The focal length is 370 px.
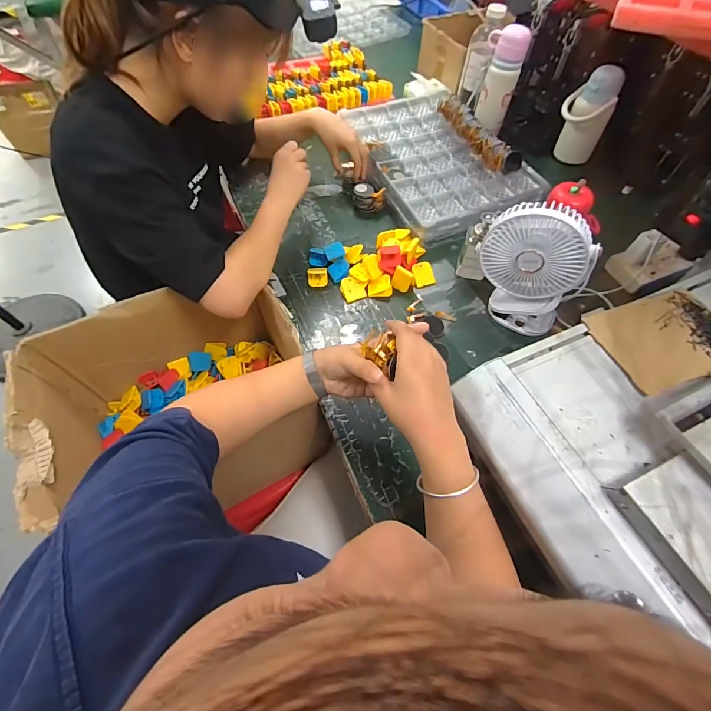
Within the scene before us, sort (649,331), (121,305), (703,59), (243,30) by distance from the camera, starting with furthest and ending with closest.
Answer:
(703,59) > (121,305) > (243,30) > (649,331)

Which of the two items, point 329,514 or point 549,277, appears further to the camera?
point 329,514

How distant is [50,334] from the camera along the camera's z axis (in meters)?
0.565

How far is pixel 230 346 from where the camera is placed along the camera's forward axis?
0.770 metres

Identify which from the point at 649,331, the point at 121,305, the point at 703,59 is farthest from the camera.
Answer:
the point at 703,59

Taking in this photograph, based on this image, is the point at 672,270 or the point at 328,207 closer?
the point at 672,270

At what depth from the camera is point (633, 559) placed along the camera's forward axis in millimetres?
314

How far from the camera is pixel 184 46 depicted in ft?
1.607

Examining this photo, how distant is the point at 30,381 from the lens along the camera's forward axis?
0.529 meters

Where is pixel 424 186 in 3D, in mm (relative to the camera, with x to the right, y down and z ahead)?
(145, -358, 782)

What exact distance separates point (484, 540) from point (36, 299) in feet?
6.666

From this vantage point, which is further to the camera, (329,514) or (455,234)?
(455,234)

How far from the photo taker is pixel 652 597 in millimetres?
301

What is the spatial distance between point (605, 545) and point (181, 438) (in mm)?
410

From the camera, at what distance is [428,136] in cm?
88.5

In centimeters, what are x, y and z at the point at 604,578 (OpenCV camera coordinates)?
(21.6, 19.3, 32.0)

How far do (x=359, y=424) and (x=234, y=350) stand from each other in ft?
1.197

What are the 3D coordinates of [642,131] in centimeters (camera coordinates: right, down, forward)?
(64.9, -50.6, 83.6)

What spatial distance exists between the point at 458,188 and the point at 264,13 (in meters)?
0.452

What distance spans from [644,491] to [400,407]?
22.6 cm

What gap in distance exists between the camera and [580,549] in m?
0.334

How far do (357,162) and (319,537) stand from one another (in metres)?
0.742

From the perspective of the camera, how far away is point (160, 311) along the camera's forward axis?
0.640 meters
